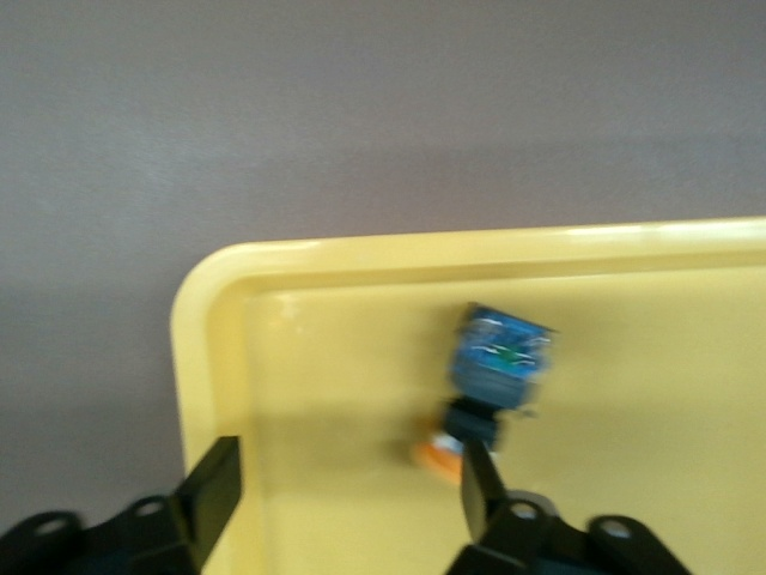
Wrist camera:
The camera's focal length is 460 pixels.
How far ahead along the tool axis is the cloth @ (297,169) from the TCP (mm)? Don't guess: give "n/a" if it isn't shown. n/a
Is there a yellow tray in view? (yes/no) Yes.
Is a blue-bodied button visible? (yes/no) Yes.
